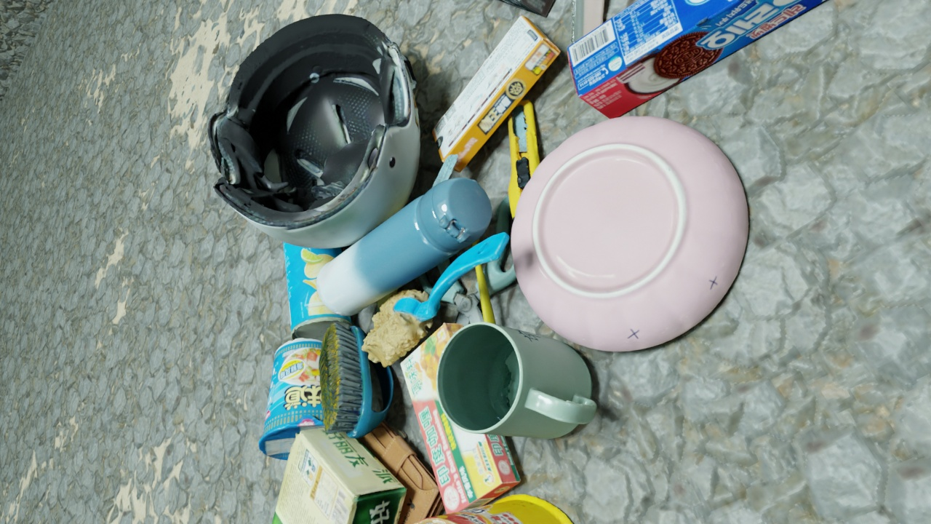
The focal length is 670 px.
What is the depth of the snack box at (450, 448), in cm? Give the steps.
Edges: (430, 335), (485, 503)
Physical size parallel to the image plane ≈ 16.1 cm
Size in the image = sqrt((485 - 430)^2 + (503 - 335)^2) = 177 px
Depth = focal length * physical size / size in the image = 670 * 16.1 / 177 = 60.9 cm
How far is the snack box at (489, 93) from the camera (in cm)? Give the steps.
Edges: (542, 32), (441, 160)
Physical size parallel to the image plane ≈ 16.2 cm
Size in the image = sqrt((542 - 441)^2 + (160 - 32)^2) = 163 px
Depth = focal length * physical size / size in the image = 670 * 16.2 / 163 = 66.6 cm
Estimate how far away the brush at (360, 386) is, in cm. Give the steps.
Edges: (348, 322), (355, 437)
Physical size parallel to the image plane ≈ 11.8 cm
Size in the image = sqrt((355 - 348)^2 + (437 - 322)^2) = 115 px
Depth = focal length * physical size / size in the image = 670 * 11.8 / 115 = 68.7 cm
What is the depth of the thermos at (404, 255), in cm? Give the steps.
Edges: (324, 302), (485, 192)
Physical size parallel to the image plane ≈ 19.0 cm
Size in the image = sqrt((485 - 324)^2 + (302 - 192)^2) = 195 px
Depth = focal length * physical size / size in the image = 670 * 19.0 / 195 = 65.3 cm
